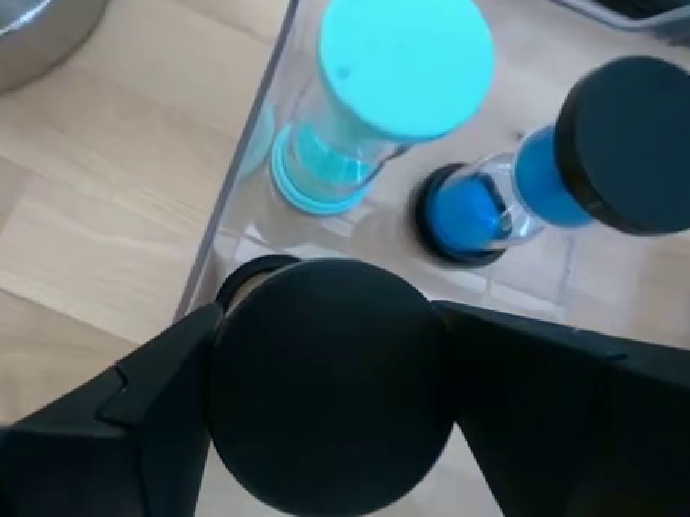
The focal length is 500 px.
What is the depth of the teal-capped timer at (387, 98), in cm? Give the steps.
Physical size: about 3.6 cm
Edge pixels: (317, 71), (458, 126)
Apparent size = sqrt((458 - 317)^2 + (126 - 71)^2) = 151 px
Distance from the camera = focal length * physical size / apparent size = 500 * 3.6 / 151 = 11.9 cm
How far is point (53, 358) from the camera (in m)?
0.19
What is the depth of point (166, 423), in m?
0.07
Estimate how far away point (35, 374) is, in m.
0.19
